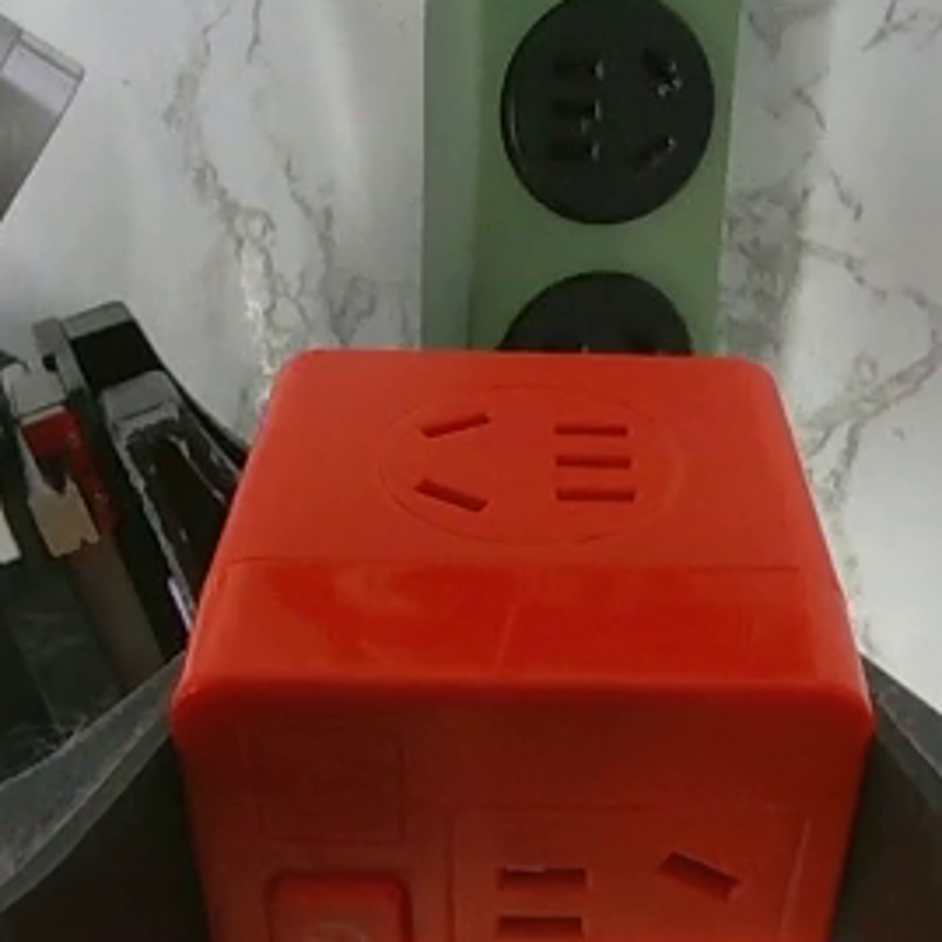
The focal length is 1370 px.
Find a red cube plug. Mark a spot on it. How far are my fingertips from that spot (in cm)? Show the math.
Where the fingertips would meet: at (525, 677), depth ≈ 14.9 cm
Red cube plug: at (516, 730), depth ≈ 11.2 cm
Ahead = object depth - fingertip depth = 11.2 - 14.9 = -3.7 cm
Right of the fingertips ≈ 0.0 cm
Down from the fingertips ≈ -0.1 cm
Distance = √(ahead² + right² + down²) = √((-3.7)² + 0.0² + (-0.1)²) = 3.7 cm
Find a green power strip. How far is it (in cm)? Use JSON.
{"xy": [593, 26], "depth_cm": 20.1}
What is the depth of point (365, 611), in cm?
11.8
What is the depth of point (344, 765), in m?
0.11
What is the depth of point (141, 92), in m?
0.31
